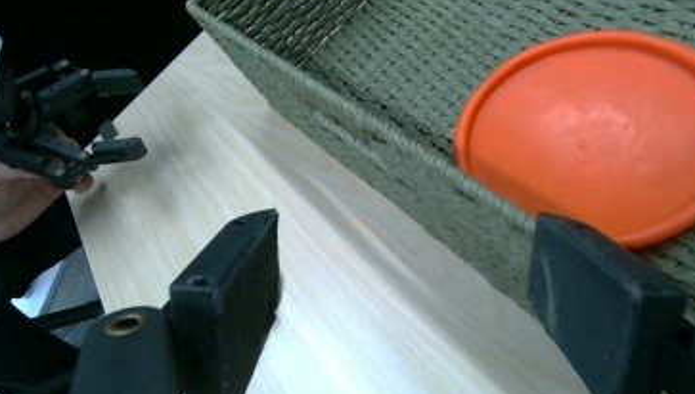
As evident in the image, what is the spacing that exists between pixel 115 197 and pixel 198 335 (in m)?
0.471

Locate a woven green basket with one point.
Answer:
(408, 173)

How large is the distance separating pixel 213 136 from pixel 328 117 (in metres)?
0.234

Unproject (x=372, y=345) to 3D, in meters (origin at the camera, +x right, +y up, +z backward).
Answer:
(0.016, -0.094, -0.260)

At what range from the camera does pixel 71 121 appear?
1.378 ft

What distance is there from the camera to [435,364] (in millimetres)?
238

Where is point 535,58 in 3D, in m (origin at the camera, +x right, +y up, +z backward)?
(0.123, 0.091, -0.270)

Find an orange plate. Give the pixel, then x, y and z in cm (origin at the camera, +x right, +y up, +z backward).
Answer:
(604, 131), at (14.9, 3.8, -23.6)

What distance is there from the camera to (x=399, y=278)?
0.273 m

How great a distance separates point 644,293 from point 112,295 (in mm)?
439

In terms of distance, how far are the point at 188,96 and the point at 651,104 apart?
462 mm

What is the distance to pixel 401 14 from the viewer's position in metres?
0.393

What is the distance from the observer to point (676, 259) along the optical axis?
20.4 cm

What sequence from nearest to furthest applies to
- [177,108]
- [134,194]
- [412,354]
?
1. [412,354]
2. [134,194]
3. [177,108]

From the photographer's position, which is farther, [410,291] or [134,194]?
[134,194]

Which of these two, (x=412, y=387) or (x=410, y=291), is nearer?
(x=412, y=387)

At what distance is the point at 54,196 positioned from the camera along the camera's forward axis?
467 millimetres

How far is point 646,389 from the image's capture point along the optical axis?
68mm

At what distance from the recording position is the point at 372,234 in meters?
0.299
